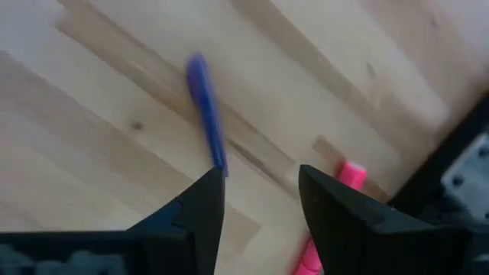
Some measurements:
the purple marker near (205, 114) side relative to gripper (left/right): Left.
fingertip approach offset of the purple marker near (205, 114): 0.07m.
